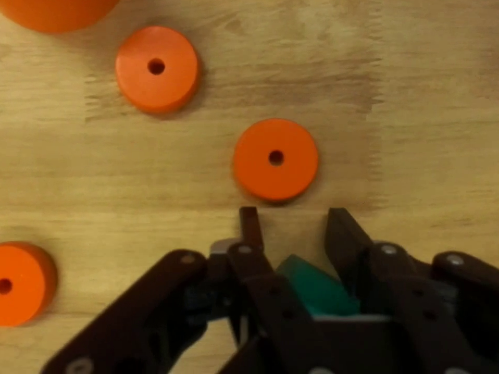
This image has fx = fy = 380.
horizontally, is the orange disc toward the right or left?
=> Left.
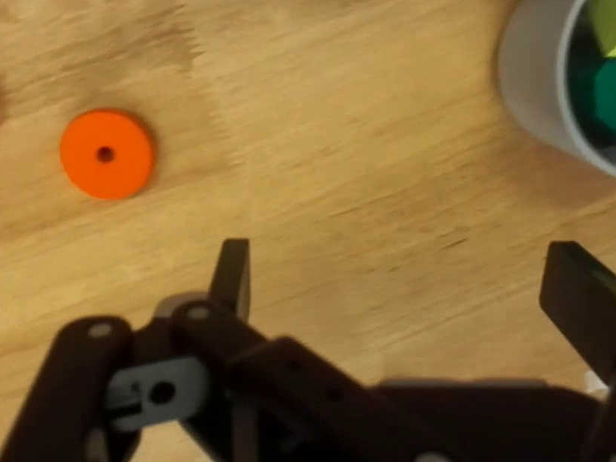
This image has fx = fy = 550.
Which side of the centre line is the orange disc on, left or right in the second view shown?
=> Left.
